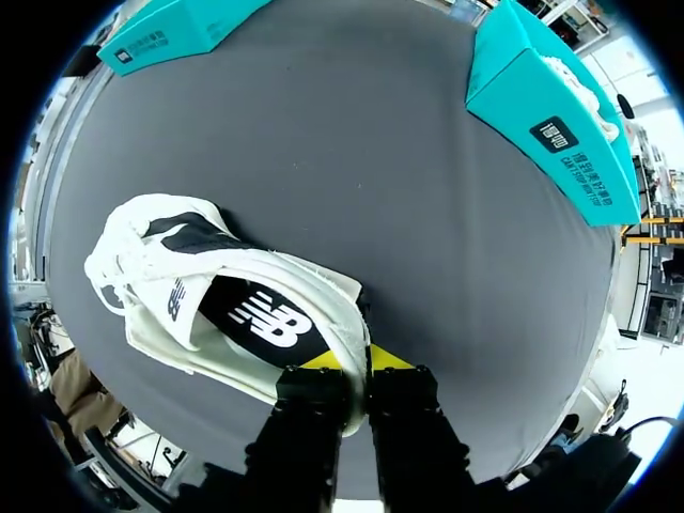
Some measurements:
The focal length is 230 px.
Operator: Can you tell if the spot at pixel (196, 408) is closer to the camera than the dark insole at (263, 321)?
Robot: No
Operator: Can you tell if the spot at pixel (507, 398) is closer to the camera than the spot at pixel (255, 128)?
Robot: No
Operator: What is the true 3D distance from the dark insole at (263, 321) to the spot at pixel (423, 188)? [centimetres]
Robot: 19.3
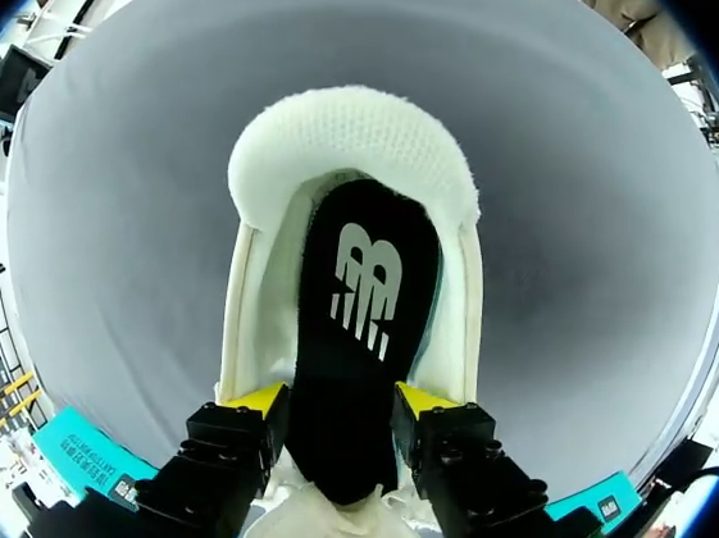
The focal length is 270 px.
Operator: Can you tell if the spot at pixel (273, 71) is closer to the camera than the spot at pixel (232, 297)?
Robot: No
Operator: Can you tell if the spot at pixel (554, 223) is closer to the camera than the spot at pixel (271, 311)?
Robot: No
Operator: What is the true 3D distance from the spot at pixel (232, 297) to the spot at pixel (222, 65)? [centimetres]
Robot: 16.8
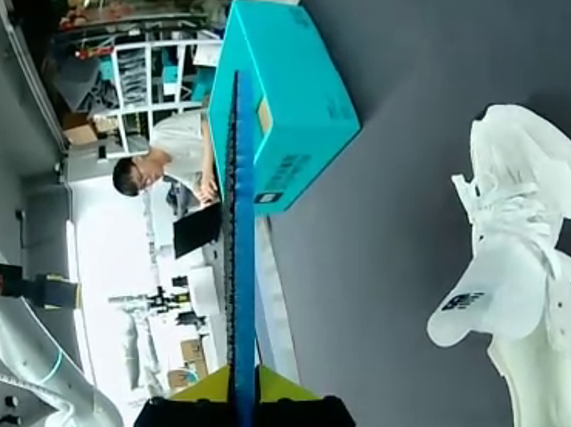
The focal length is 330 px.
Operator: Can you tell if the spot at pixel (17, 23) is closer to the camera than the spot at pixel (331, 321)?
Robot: No
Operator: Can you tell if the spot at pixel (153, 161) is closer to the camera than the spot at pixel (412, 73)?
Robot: No
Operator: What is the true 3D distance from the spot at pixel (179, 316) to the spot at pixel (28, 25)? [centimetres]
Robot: 431.0
